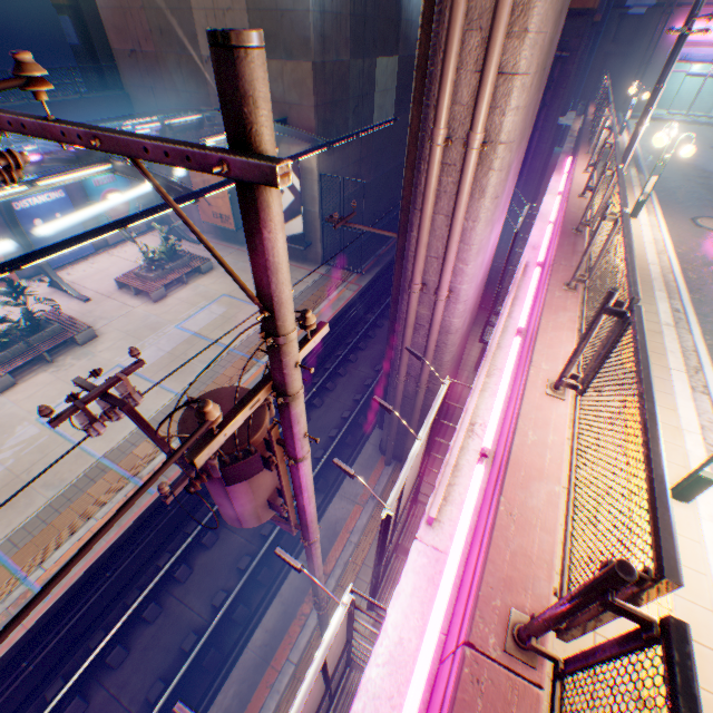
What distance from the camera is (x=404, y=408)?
31.9ft

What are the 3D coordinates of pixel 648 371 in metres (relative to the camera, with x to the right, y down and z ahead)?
(2.01, 0.10, 2.45)

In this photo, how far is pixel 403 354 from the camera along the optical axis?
26.5 feet

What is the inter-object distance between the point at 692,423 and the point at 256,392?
5995 millimetres

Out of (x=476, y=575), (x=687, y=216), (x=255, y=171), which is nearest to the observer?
(x=255, y=171)

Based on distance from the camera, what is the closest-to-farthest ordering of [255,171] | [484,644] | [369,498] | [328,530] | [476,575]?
[255,171], [484,644], [476,575], [328,530], [369,498]

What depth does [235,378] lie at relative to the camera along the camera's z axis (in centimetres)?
1377

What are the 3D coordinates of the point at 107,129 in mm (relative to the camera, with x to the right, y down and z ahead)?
(-1205, -1097, 1726)

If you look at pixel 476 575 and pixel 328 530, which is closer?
pixel 476 575

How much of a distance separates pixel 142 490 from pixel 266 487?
2297 mm

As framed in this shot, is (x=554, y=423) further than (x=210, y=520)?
No

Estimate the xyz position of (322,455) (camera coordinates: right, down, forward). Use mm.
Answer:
(-1201, 3485, 12602)

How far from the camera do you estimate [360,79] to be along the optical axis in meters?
18.0

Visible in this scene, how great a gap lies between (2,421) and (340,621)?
14.5 metres

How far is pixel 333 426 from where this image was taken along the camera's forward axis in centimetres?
1374

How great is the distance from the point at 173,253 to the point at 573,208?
1769cm

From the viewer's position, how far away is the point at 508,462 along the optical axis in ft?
10.9

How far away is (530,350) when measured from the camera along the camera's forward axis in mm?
4566

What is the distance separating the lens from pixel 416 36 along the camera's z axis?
21750 millimetres

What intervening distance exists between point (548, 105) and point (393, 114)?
410 inches

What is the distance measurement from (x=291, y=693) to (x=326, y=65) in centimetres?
2103

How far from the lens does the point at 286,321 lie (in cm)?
212
